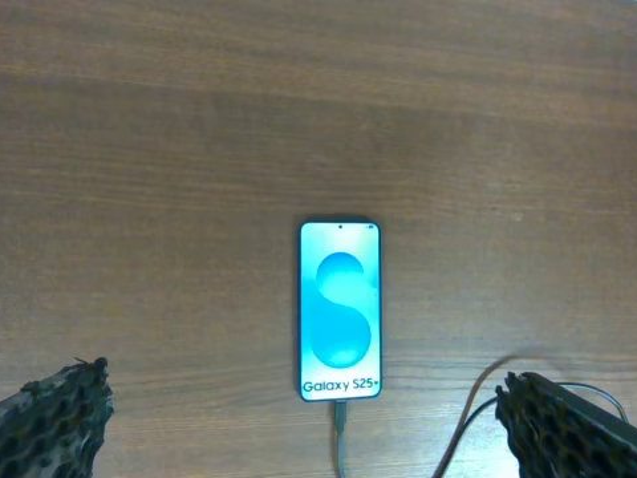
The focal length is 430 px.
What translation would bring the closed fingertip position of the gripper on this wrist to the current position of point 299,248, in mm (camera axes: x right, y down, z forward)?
(-15, -25, 289)

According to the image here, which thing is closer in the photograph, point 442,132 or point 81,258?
point 81,258

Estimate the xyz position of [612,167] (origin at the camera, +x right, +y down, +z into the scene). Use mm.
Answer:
(323, -78, 472)

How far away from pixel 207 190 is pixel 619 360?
1.515ft

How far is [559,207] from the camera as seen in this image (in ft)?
1.491

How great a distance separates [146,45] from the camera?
0.369 meters

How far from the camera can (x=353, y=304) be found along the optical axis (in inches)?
15.29

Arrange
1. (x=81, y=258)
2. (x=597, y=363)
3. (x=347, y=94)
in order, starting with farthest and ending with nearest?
1. (x=597, y=363)
2. (x=347, y=94)
3. (x=81, y=258)

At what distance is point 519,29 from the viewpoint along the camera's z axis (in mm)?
455

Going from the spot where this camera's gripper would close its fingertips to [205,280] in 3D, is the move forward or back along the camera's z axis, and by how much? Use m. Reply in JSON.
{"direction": "forward", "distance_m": 0.275}

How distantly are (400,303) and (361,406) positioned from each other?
10.2 centimetres

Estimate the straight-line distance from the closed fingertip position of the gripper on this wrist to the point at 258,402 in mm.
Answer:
305

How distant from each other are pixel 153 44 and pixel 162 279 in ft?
0.668

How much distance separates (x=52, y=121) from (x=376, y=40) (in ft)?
0.981

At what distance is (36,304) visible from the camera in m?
0.340

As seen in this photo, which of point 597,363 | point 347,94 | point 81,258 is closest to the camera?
point 81,258

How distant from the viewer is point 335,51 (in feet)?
1.337

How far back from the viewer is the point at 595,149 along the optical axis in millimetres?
469

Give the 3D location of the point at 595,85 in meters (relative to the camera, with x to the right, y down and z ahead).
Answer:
(0.304, -0.169, 0.473)

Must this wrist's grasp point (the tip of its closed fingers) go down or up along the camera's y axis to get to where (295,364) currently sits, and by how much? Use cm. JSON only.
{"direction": "down", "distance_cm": 7.8}

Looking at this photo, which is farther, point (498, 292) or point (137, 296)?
point (498, 292)

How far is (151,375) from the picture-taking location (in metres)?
0.357

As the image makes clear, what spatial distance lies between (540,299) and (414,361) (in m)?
0.152

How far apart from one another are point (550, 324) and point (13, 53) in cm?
55.2

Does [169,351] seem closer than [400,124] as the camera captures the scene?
Yes

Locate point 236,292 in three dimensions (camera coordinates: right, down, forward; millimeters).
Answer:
(-71, 47, 376)

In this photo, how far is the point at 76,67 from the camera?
0.356 metres
